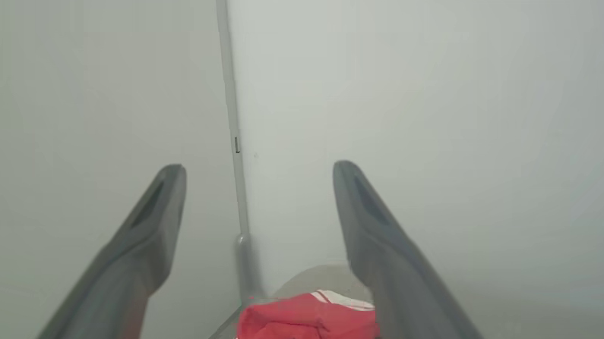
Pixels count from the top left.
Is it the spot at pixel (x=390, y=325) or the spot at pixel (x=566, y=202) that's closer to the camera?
the spot at pixel (x=390, y=325)
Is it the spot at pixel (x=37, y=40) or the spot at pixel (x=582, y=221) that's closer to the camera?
the spot at pixel (x=37, y=40)
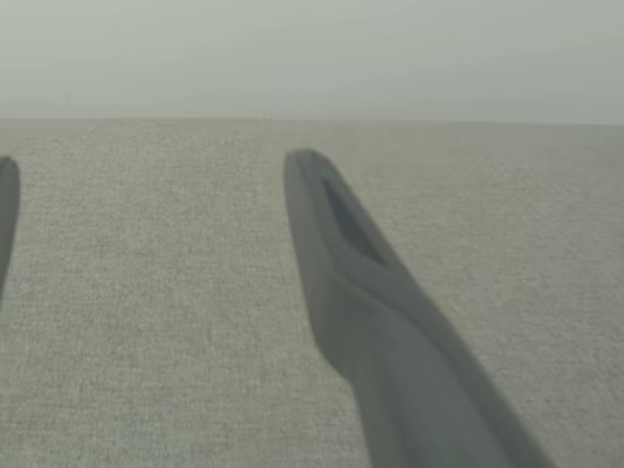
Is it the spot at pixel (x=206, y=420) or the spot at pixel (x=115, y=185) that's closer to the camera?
the spot at pixel (x=206, y=420)
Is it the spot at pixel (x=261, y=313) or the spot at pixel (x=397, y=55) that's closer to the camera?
the spot at pixel (x=261, y=313)
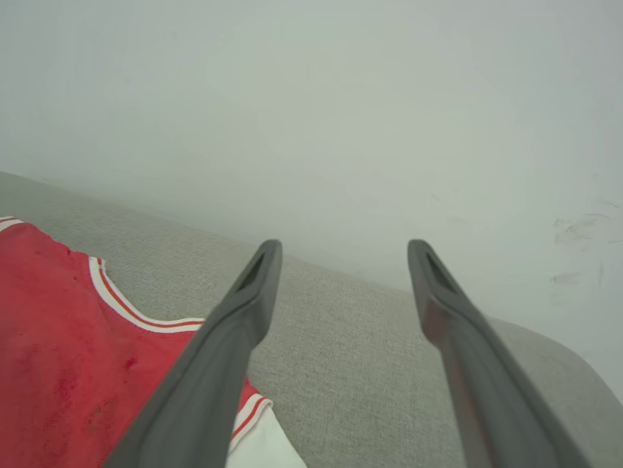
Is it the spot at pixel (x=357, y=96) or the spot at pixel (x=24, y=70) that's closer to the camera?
the spot at pixel (x=357, y=96)
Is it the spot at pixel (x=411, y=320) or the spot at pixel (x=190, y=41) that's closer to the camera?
the spot at pixel (x=411, y=320)
